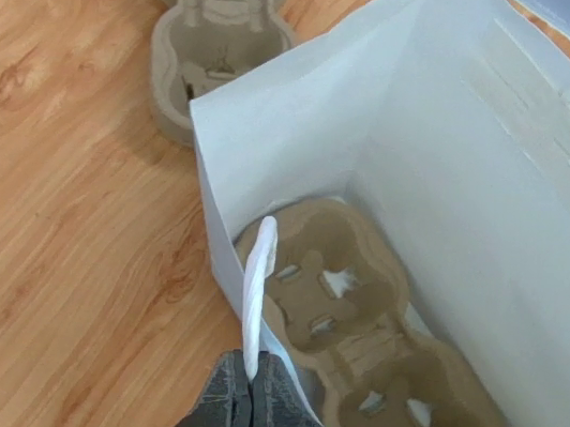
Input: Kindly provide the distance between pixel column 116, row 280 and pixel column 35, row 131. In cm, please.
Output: 12.9 centimetres or so.
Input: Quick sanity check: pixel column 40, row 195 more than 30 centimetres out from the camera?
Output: yes
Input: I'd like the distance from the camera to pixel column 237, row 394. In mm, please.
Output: 113 millimetres or so.
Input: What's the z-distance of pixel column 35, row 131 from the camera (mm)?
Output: Its depth is about 511 millimetres.
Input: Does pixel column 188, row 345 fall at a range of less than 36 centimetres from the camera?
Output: no
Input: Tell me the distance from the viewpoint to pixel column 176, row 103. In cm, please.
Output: It's 49.0 centimetres away.
